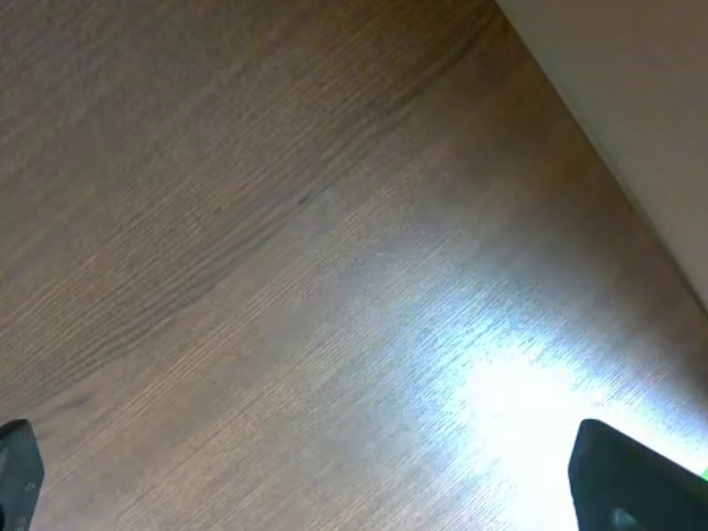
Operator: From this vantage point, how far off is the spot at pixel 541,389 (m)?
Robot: 0.397 m.
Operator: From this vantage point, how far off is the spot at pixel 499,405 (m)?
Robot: 0.391 m.
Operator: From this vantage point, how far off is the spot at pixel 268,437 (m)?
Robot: 0.351 m.
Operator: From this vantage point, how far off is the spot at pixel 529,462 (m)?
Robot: 0.404 m.
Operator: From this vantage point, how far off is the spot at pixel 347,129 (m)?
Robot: 0.335 m.
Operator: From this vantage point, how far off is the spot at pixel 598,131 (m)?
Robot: 0.365 m.
